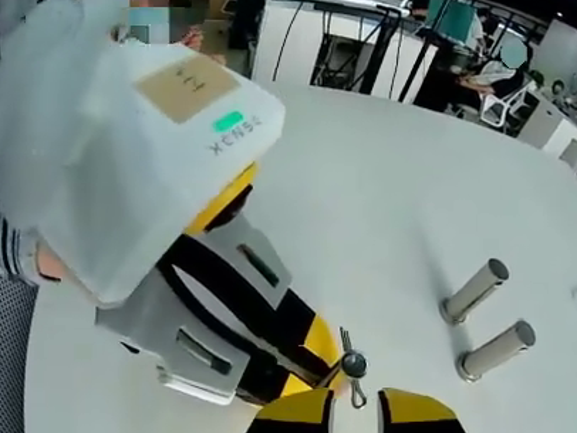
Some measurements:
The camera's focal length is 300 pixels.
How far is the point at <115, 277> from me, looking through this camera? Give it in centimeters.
6.0 cm
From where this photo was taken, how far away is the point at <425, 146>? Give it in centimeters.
41.1 cm
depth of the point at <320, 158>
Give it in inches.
13.1 in
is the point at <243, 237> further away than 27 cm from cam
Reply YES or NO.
NO
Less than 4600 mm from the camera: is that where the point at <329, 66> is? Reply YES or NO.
YES
